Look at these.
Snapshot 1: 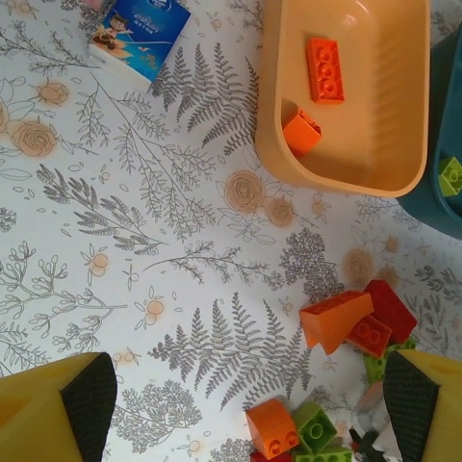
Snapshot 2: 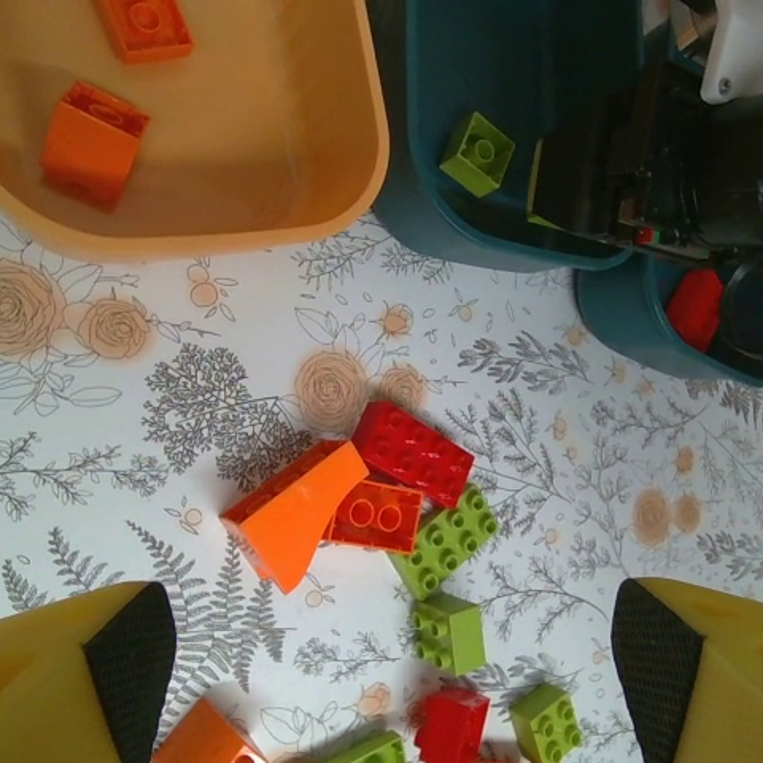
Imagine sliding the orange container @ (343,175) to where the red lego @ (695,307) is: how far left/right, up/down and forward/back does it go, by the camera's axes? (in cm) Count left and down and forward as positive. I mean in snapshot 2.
-24, 4, 15

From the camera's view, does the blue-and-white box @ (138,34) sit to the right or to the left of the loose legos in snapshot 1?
left

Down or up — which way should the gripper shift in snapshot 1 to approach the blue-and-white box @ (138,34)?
up

